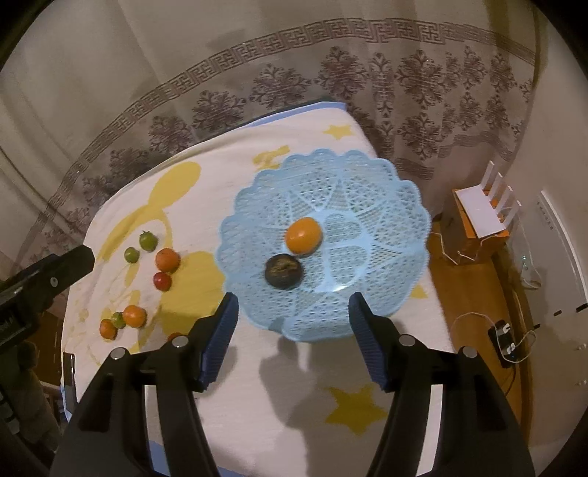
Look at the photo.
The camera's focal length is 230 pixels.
If a sideways scanning beam hits the dark fruit at (284,272) after the red fruit at (162,280), is it travelling toward the left or right? -> Right.
If a gripper meant to grasp the rightmost of the dark fruit at (284,272) or the red fruit at (162,280) in the image slipped onto the other one, which did it end up grasping? -> The red fruit.
